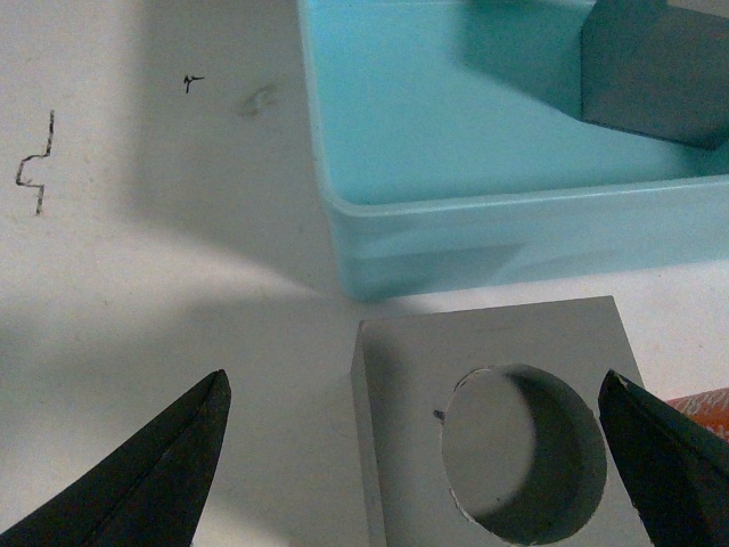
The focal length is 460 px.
distance from fingertips to the blue box at pixel (464,176)? (Unit: centimetres) Tell me briefly.
Answer:
19 centimetres away.
